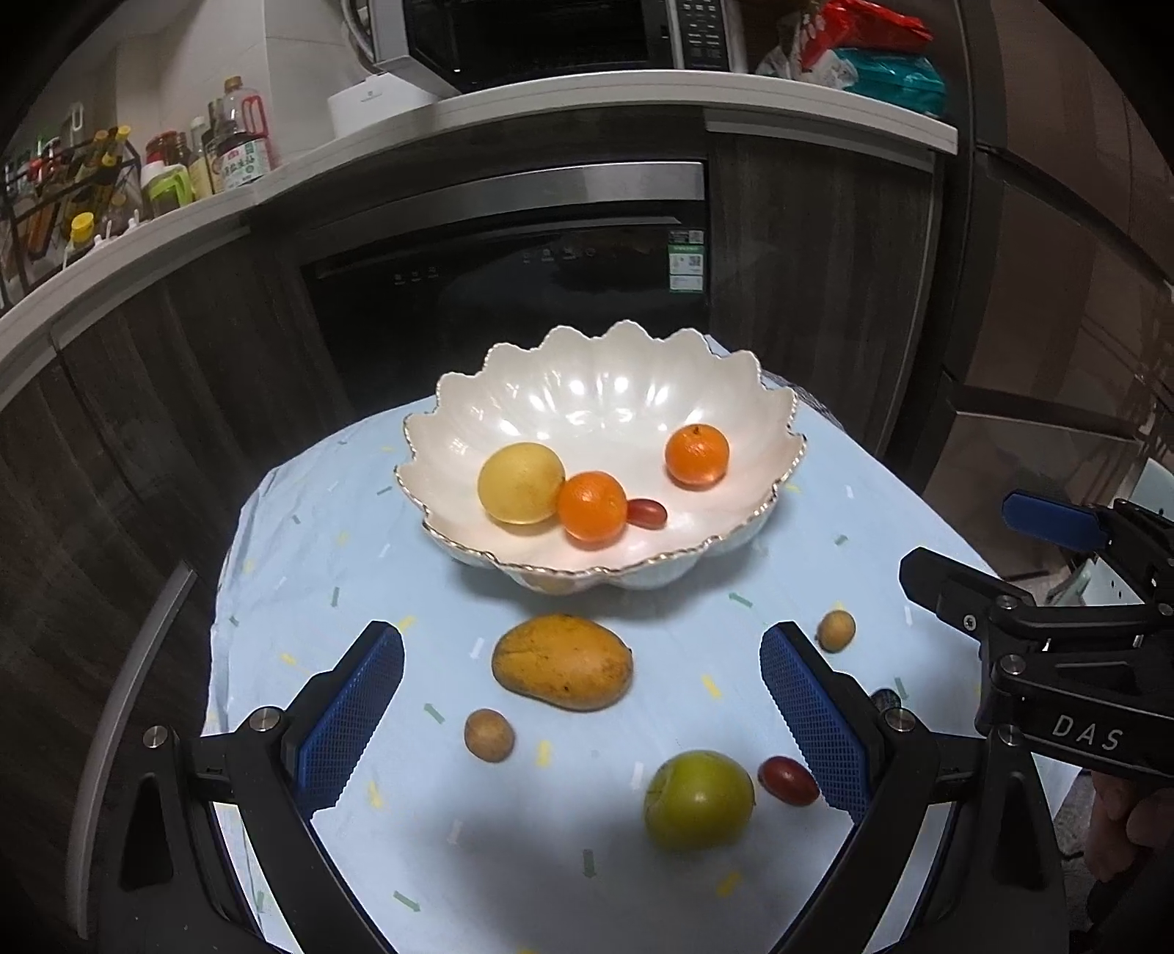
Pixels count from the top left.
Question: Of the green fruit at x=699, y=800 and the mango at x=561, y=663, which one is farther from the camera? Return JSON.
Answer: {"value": "mango"}

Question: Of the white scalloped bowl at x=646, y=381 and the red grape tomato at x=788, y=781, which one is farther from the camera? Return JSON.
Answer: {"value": "white scalloped bowl"}

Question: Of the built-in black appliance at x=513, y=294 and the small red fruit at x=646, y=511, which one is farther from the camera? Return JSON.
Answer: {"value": "built-in black appliance"}

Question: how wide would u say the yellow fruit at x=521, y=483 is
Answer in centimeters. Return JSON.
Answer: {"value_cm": 5.8}

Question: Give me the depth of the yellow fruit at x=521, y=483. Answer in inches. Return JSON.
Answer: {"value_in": 11.1}

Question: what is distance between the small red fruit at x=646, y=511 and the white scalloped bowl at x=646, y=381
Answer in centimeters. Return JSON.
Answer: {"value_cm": 15.4}

